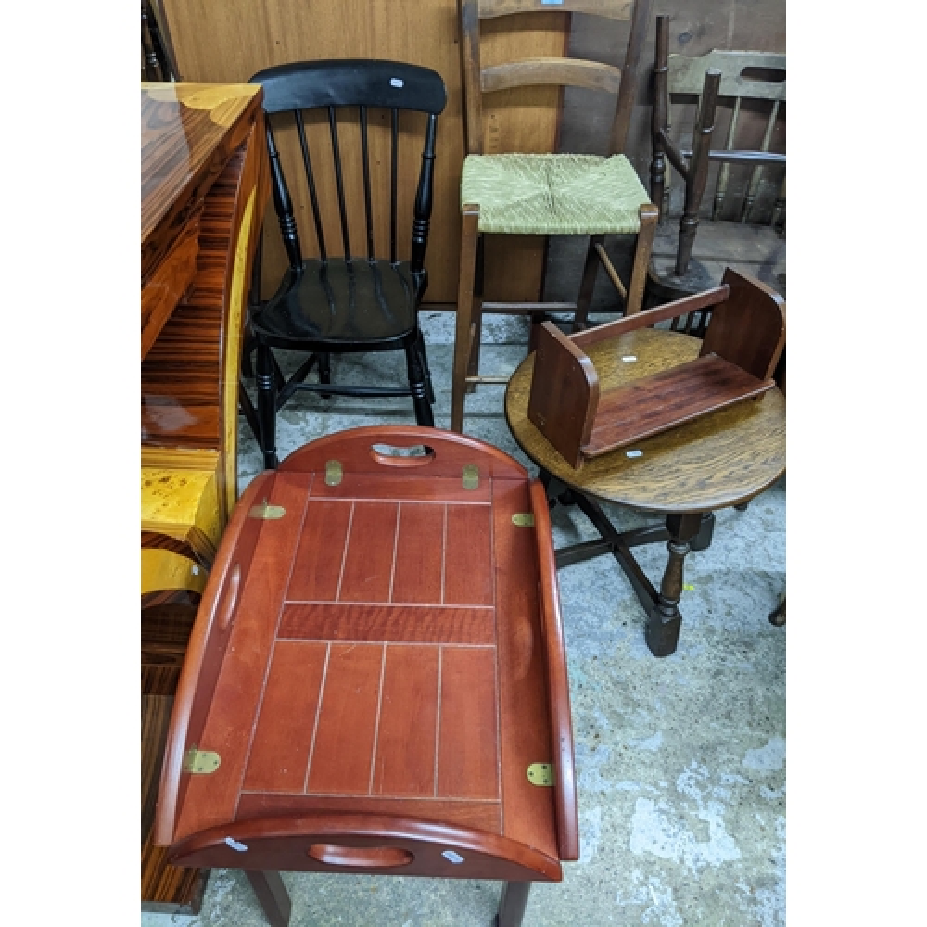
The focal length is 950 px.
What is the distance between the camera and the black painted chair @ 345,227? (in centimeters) 188.8 cm.
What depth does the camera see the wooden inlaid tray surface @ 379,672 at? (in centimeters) 120.9 cm.
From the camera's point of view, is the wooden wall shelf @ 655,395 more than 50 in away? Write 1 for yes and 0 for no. 1
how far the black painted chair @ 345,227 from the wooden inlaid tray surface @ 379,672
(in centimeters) 100.8 cm.
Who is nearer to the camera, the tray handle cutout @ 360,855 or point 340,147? The tray handle cutout @ 360,855.
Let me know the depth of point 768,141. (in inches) 81.9 in.
